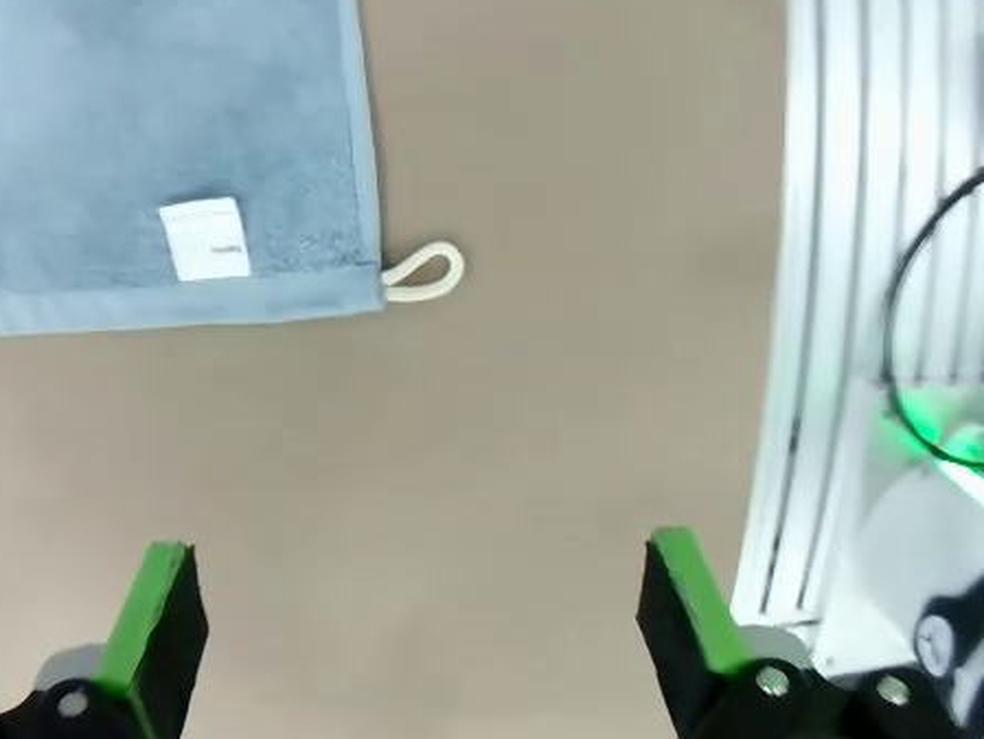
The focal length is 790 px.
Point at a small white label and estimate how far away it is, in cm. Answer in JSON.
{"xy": [200, 229], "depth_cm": 30.4}
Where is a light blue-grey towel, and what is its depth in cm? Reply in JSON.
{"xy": [31, 20], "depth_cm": 27.9}
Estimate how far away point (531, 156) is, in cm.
29.0
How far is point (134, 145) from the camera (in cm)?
29.5
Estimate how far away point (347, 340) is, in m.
0.32
